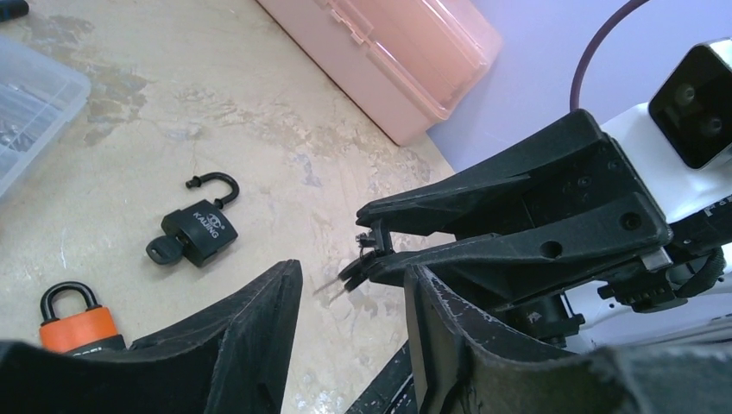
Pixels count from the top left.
**Suppose the robot spins its wrist half a turn around the camera's viewing axis. Would the orange padlock at column 77, row 328 then appear left or right of the black padlock at column 200, row 235?**
right

**Which side of the image has the black padlock at column 200, row 235 in it, left or right?**
left

